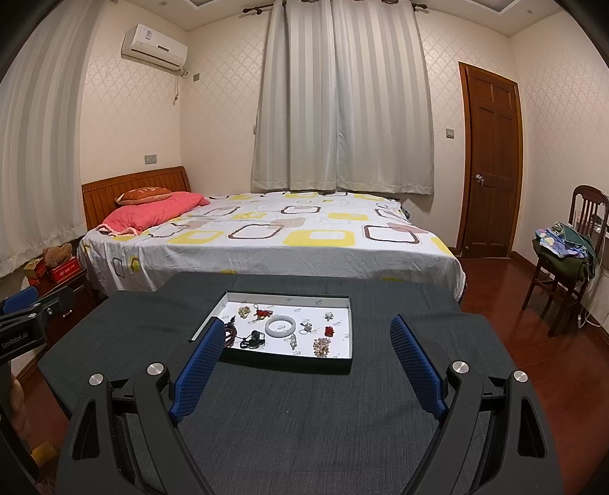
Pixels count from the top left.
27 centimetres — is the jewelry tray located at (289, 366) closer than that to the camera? No
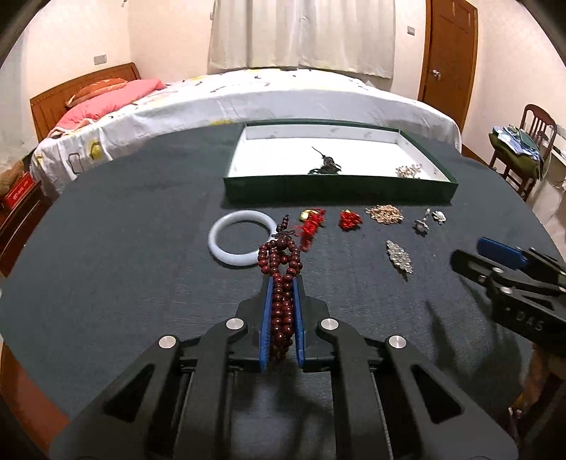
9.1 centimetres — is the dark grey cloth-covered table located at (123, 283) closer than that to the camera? No
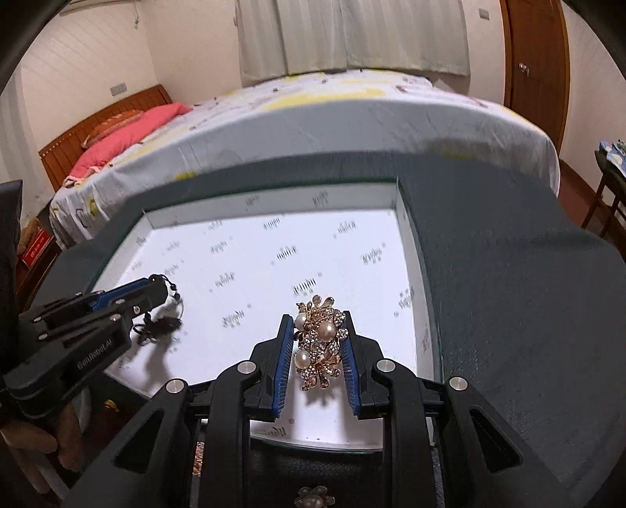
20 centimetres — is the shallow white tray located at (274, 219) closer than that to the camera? No
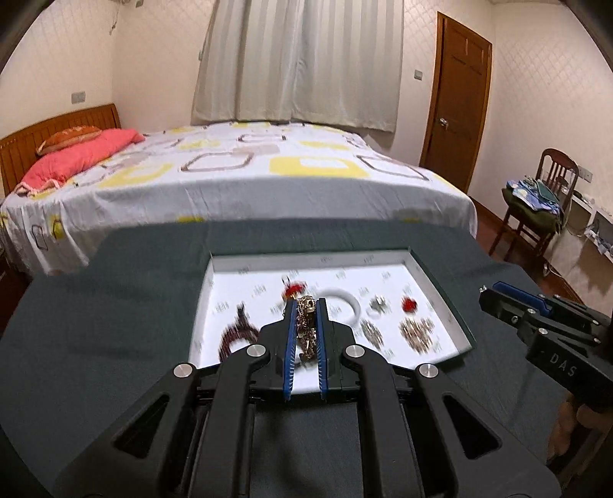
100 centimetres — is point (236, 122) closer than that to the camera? No
